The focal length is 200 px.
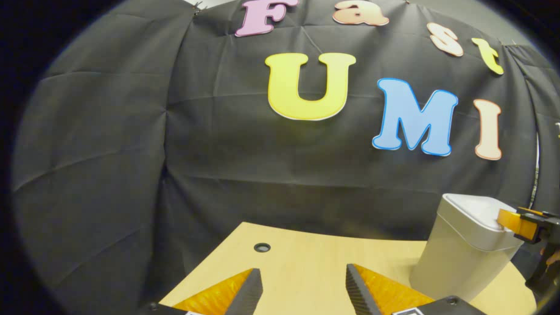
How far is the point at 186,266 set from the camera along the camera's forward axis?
86.3 centimetres

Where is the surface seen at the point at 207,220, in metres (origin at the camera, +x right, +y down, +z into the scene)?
(-0.330, 0.310, 0.789)

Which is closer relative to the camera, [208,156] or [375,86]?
[375,86]

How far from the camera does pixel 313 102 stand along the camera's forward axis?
63.0cm

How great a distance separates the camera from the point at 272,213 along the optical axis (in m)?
0.715

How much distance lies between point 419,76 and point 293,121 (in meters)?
0.513

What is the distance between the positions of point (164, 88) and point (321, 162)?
2.609 ft

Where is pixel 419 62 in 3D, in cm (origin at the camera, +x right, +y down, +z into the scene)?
(49.3, -43.1, 50.4)

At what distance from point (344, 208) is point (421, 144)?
0.384 m

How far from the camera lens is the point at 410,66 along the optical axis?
51.8cm

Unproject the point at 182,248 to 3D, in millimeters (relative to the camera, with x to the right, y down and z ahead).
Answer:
(-550, 536, 856)

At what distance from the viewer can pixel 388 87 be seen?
1.803ft

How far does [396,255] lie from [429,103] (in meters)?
0.602

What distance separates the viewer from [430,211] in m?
0.558

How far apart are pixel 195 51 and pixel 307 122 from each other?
0.655 meters

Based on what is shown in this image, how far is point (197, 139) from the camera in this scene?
0.752 metres

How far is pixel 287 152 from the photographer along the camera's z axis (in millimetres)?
671

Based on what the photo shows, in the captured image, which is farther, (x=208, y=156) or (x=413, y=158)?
(x=208, y=156)

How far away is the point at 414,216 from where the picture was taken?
0.579 metres

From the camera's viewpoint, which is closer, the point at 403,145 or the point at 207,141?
the point at 403,145

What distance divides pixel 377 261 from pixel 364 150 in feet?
1.313
